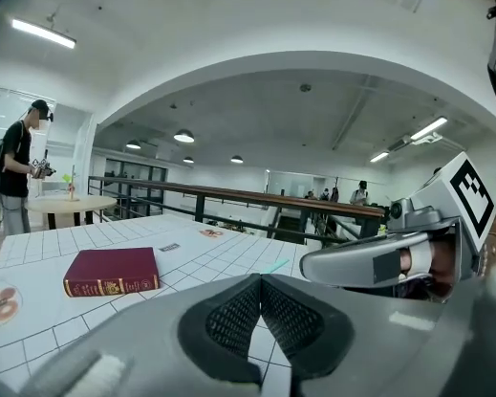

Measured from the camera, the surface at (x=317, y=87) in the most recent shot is 2.42 m away.
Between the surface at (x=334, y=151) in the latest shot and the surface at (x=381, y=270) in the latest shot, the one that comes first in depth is the surface at (x=381, y=270) in the latest shot.
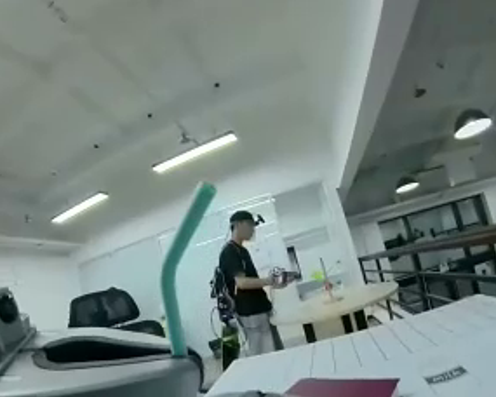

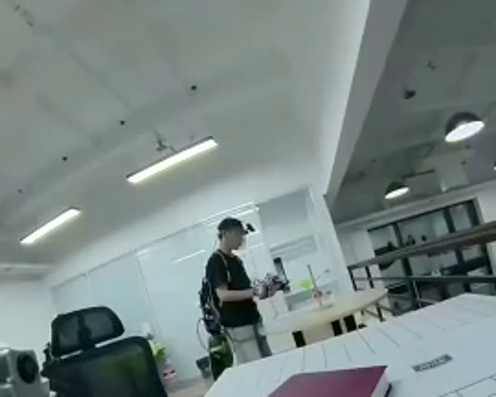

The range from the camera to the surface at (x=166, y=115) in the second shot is 3.88 m.
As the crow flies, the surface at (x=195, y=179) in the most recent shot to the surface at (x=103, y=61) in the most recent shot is 2.22 m.
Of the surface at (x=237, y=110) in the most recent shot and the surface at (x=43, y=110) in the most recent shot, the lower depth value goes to the surface at (x=43, y=110) in the most recent shot.
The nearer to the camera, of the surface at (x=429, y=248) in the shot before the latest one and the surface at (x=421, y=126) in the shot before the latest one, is the surface at (x=429, y=248) in the shot before the latest one.
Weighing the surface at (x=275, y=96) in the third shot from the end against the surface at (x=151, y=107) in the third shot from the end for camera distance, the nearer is the surface at (x=275, y=96) in the third shot from the end.
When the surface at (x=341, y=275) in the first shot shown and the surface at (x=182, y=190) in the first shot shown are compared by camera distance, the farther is the surface at (x=182, y=190) in the first shot shown.
